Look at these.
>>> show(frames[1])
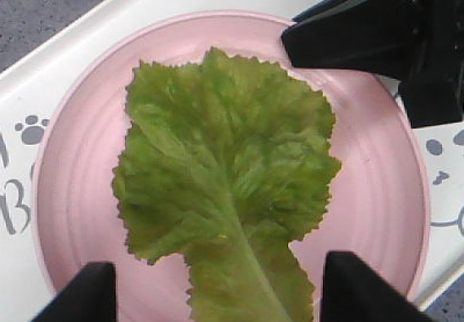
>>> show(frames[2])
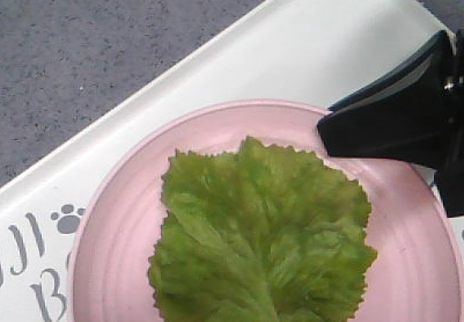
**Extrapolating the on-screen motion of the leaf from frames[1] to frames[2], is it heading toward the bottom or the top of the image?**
the bottom

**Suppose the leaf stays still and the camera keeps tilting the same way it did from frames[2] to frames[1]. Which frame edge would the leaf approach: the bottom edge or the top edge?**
the top edge

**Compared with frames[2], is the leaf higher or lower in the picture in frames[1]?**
higher

